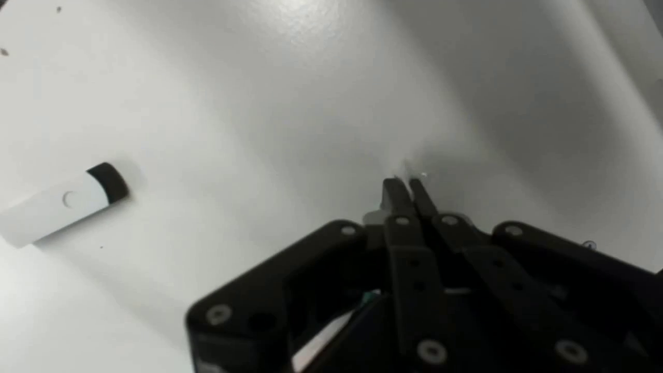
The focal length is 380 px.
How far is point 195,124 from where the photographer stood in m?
0.165

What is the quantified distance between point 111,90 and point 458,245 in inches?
5.91

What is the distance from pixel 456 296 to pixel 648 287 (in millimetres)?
48

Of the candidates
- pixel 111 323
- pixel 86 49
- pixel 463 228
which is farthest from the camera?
pixel 111 323

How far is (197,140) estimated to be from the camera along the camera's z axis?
0.167 m

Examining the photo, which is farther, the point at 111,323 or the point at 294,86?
the point at 111,323

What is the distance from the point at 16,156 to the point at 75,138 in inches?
1.07

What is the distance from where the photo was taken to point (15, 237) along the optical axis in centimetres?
17.0

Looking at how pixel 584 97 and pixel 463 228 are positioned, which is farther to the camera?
pixel 584 97

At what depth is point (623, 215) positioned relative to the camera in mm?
182

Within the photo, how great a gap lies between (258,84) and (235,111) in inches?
0.61

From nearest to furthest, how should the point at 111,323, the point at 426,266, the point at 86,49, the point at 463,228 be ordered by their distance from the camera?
the point at 426,266 < the point at 463,228 < the point at 86,49 < the point at 111,323

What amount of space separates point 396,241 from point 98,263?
0.484 ft

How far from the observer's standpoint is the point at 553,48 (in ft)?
0.530

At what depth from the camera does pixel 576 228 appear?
18.4 centimetres

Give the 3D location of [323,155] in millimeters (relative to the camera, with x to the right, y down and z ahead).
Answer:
(-4, -15, 171)

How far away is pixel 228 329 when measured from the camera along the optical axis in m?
0.080

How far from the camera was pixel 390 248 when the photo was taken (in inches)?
4.11

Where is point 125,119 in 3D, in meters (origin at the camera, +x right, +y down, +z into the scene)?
(-0.089, -0.030, 0.163)

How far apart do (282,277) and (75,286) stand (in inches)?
5.60

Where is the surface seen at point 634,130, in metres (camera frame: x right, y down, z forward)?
(0.136, -0.026, 0.171)

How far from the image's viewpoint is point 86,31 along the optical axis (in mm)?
153
